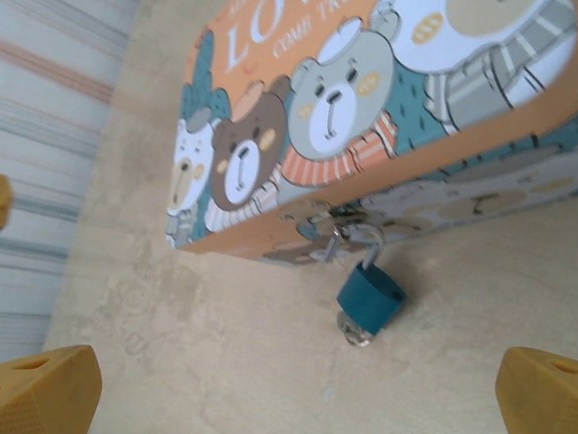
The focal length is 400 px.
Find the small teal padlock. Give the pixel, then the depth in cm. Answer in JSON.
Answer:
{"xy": [370, 296], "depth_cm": 16.2}

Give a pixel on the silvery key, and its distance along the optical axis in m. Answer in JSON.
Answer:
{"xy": [354, 332], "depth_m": 0.180}

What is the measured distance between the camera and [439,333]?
0.511 feet

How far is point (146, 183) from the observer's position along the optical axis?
447 mm

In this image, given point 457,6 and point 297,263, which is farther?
point 297,263

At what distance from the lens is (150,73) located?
536 mm

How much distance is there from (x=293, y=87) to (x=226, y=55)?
6.6cm

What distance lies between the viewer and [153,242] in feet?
1.281

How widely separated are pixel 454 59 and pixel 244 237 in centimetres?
10.3

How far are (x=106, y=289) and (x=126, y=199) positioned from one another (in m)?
0.109

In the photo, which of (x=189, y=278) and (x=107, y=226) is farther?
(x=107, y=226)

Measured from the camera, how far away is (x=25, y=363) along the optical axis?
0.083 metres

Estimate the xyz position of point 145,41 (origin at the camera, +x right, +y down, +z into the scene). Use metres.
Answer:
(-0.217, -0.264, 0.599)

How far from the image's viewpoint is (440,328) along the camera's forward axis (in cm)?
15.6

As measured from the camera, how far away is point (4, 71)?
63.2 cm

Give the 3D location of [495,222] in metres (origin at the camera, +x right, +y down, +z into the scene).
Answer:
(0.079, 0.002, 0.150)

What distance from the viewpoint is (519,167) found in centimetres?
11.0

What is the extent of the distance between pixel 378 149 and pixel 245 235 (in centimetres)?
7.6

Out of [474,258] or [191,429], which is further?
[191,429]
